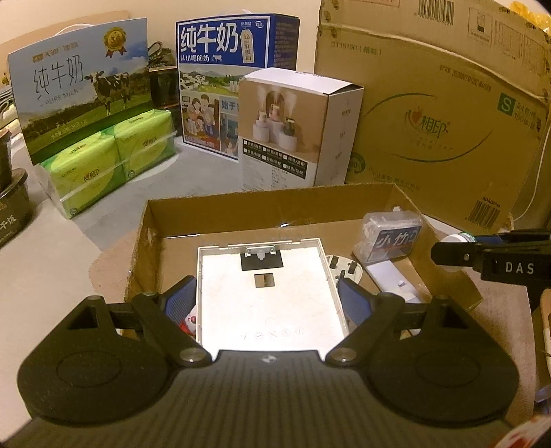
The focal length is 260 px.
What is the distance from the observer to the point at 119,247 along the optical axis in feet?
0.968

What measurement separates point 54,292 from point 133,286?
160mm

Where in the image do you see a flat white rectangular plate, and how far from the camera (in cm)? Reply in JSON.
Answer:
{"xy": [268, 296], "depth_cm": 14.8}

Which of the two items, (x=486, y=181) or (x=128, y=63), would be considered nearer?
(x=486, y=181)

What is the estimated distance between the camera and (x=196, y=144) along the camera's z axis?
1.699 ft

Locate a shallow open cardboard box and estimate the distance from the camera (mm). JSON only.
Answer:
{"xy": [261, 203], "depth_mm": 309}

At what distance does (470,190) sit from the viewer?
12.51 inches

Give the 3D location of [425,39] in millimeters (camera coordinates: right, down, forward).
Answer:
(216, -246, 240)

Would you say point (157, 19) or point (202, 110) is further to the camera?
point (157, 19)

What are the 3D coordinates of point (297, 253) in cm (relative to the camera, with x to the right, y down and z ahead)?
(1.9, 2.4, 16.9)

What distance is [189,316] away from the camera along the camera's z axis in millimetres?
195

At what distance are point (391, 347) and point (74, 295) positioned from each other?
32.0 centimetres

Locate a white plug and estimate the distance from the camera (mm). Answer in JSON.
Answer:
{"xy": [345, 267], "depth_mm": 270}

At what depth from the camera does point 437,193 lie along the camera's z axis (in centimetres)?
35.6

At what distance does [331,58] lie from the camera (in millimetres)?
333

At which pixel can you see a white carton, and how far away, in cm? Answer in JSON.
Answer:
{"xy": [299, 131], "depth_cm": 28.9}

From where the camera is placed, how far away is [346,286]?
12.7 centimetres

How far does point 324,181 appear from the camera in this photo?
342 millimetres

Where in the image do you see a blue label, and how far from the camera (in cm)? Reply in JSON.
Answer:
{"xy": [391, 236], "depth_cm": 26.5}

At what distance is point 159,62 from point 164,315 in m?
1.431

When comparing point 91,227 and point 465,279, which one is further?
point 91,227

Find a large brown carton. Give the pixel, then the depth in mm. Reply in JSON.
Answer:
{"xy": [440, 113], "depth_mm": 287}

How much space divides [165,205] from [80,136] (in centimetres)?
24.7
